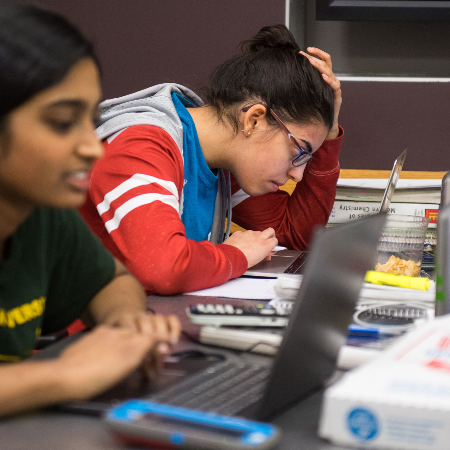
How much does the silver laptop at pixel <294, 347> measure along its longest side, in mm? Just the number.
390

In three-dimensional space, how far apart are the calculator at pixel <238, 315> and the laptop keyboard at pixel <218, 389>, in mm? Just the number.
211

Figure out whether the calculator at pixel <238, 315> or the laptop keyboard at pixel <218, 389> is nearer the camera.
laptop keyboard

